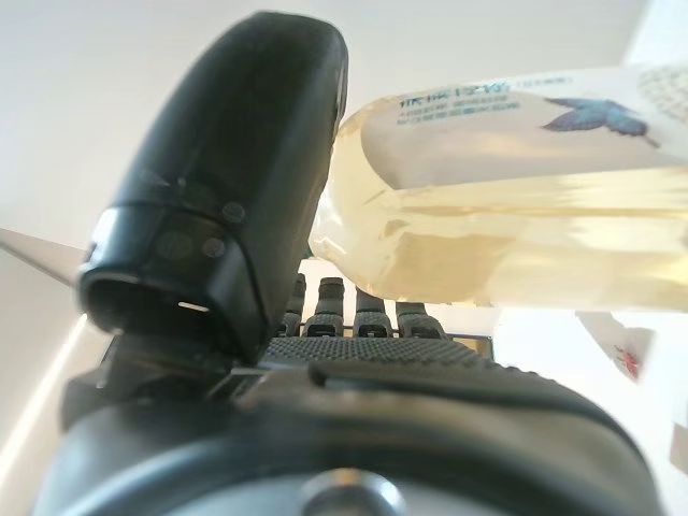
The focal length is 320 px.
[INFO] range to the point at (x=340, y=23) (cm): 19
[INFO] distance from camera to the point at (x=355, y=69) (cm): 22
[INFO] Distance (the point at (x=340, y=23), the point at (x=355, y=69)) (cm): 3
